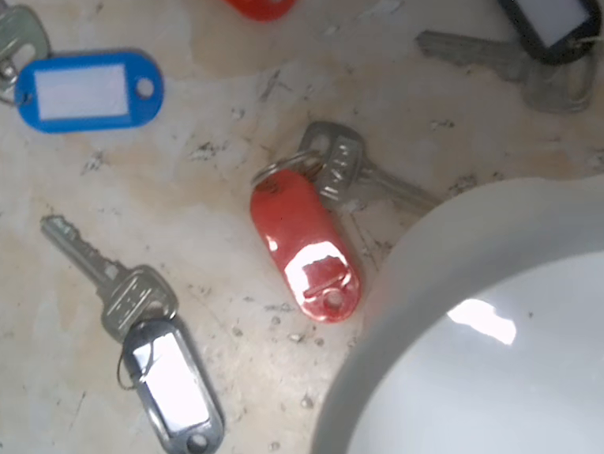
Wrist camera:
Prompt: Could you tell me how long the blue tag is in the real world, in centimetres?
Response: Somewhere around 4.9 cm.

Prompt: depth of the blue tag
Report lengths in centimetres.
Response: It's roughly 16.9 cm from the lens.

